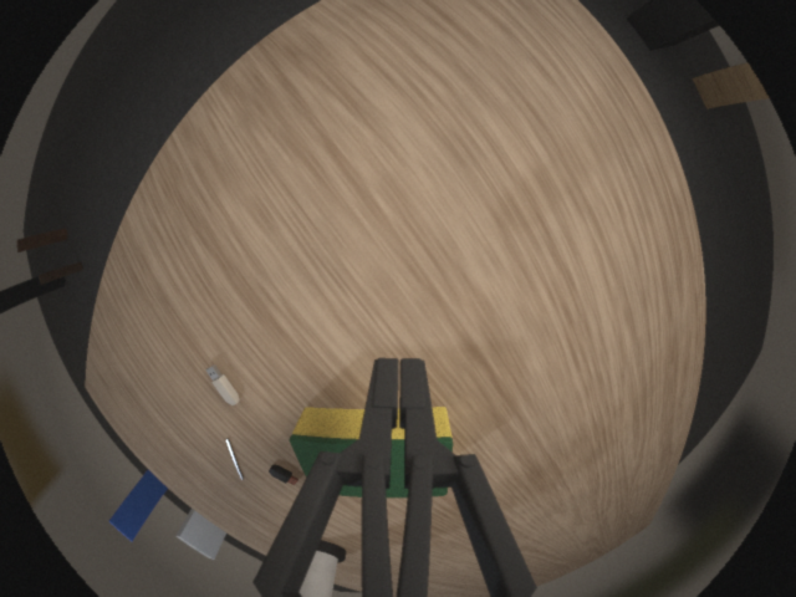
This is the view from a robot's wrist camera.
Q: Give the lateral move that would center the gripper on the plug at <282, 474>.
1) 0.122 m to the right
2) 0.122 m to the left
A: 2
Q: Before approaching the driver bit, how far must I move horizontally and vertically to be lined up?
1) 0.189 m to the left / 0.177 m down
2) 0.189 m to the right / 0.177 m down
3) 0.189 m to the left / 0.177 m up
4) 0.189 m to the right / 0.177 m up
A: 1
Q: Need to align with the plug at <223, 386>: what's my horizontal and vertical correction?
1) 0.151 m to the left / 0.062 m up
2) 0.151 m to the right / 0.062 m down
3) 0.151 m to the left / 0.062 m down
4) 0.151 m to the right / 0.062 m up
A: 3
